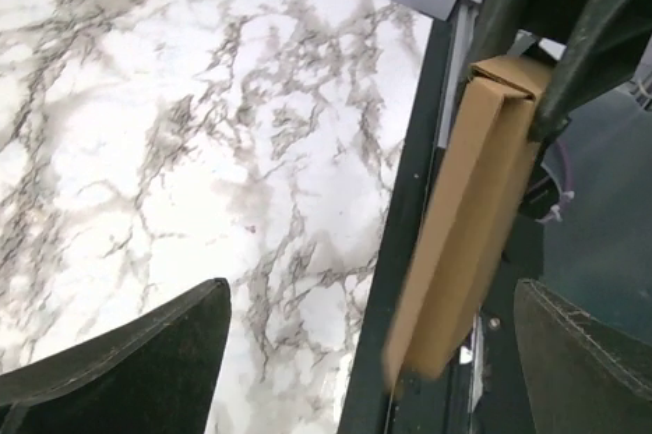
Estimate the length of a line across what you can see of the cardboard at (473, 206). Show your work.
True size ~ 13.9 cm
Edge pixels: (421, 374), (521, 57)
Size in the image = sqrt((521 - 421)**2 + (374 - 57)**2) = 332 px
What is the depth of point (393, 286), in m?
0.47
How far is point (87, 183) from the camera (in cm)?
42.0
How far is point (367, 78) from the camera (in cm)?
61.0
